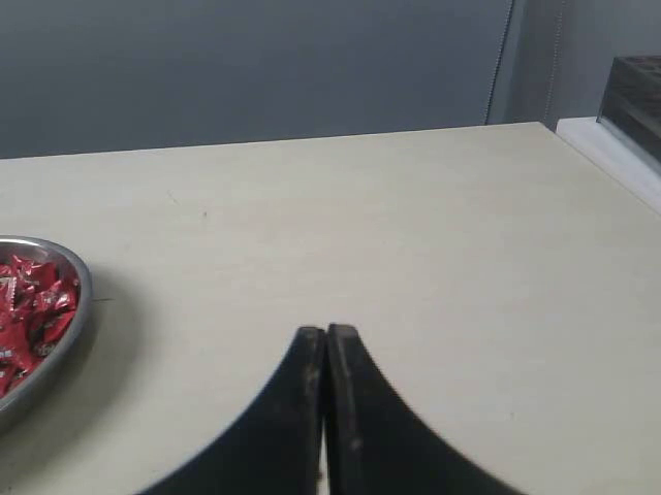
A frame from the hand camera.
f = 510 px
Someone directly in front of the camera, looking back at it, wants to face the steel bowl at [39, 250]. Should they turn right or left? Right
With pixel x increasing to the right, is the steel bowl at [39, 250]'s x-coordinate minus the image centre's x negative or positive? Negative
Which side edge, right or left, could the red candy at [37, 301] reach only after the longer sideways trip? Right
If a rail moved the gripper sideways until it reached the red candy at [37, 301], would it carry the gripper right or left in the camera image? Left
